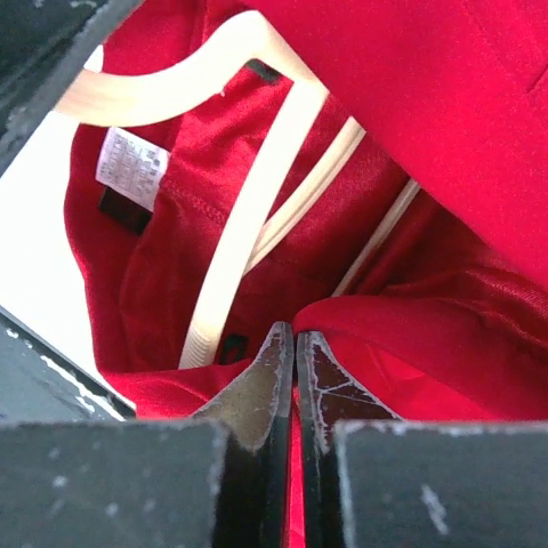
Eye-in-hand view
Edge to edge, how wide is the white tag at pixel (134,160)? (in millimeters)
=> Approx. 32 millimeters.
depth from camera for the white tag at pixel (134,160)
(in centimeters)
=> Approx. 25.1 centimeters.
